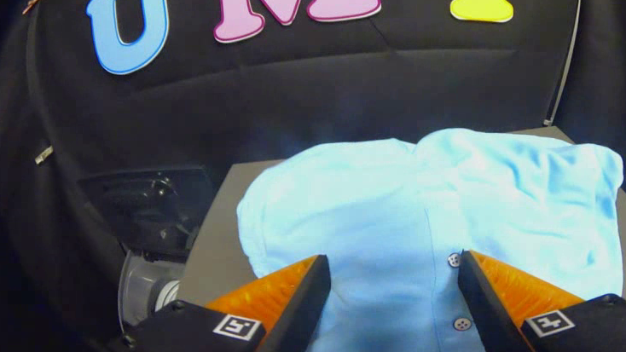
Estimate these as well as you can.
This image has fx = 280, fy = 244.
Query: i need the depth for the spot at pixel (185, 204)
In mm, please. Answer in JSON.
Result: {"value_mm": 393}
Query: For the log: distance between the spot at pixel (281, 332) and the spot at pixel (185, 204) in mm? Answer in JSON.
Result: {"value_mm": 358}
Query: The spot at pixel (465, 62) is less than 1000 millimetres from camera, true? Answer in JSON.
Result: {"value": true}
